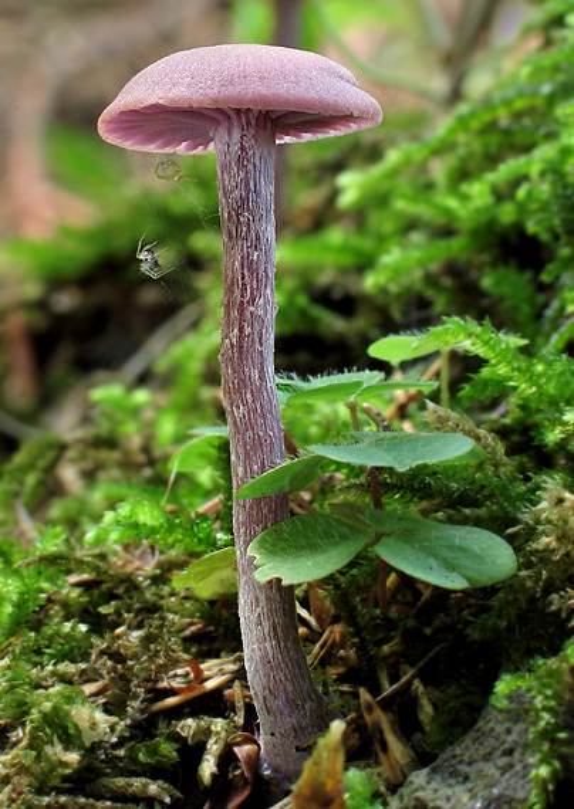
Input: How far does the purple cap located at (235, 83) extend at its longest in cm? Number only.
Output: 3.1
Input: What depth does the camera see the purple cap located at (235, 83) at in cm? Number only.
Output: 11.7
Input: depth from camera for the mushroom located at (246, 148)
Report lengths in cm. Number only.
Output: 13.1
